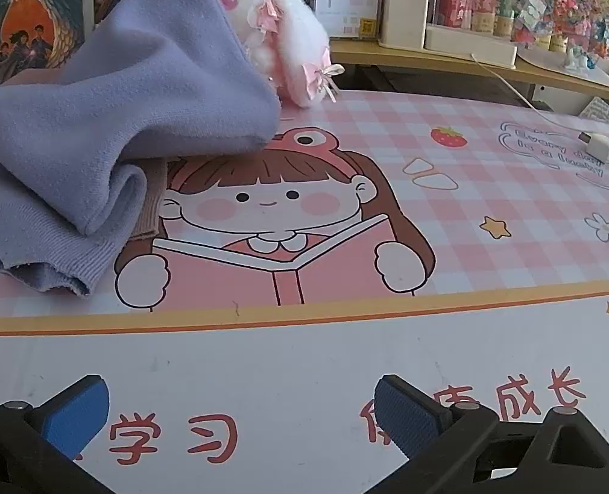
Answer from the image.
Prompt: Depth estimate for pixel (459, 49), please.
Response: 50.8 cm

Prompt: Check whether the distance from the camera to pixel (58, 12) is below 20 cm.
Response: no

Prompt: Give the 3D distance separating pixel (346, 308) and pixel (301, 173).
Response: 14.2 cm

